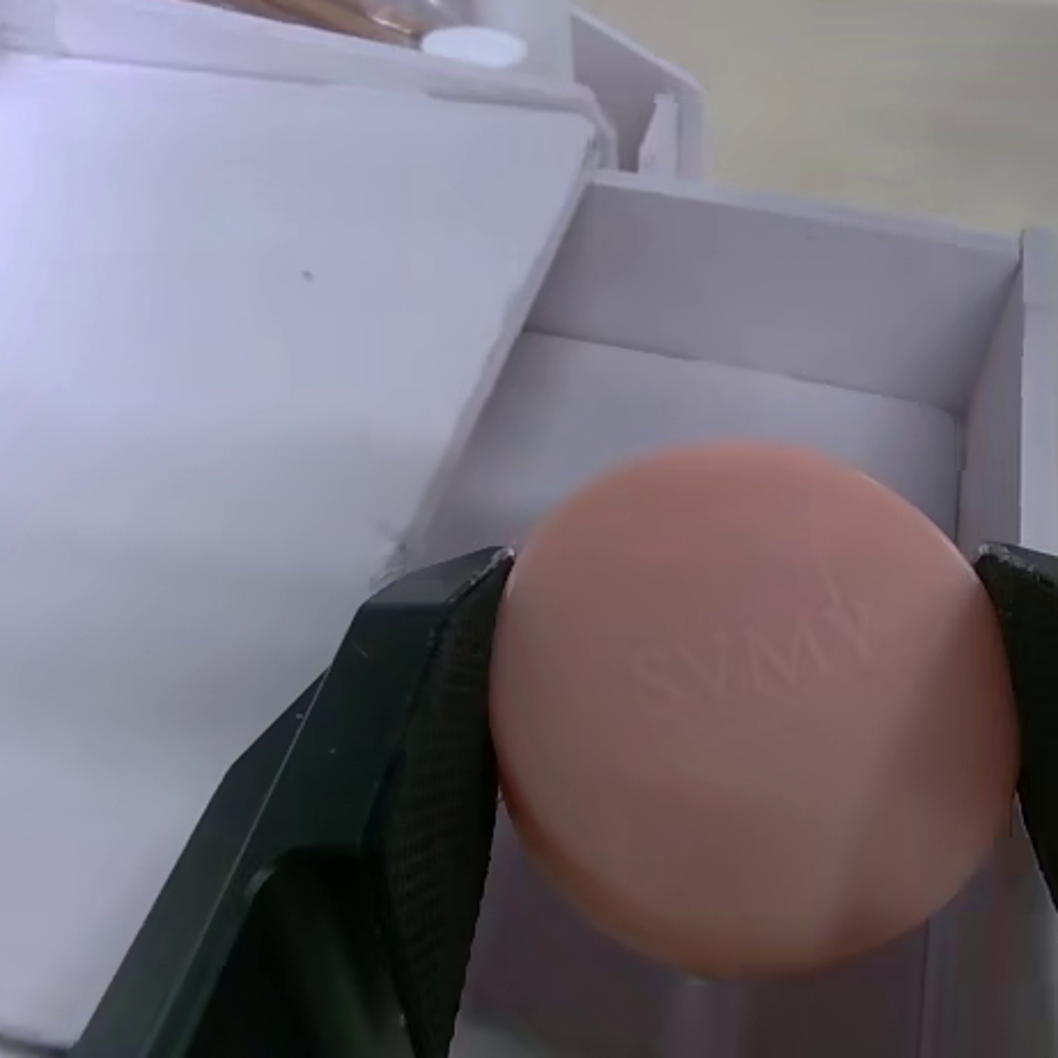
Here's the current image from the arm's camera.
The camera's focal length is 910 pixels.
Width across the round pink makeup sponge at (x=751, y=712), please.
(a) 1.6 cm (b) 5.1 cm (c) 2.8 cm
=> b
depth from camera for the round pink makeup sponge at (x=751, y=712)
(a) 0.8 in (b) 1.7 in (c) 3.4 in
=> c
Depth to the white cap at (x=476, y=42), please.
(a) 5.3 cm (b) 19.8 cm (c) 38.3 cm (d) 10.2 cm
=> b
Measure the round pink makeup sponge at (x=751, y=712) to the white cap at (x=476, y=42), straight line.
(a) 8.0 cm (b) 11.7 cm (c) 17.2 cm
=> c
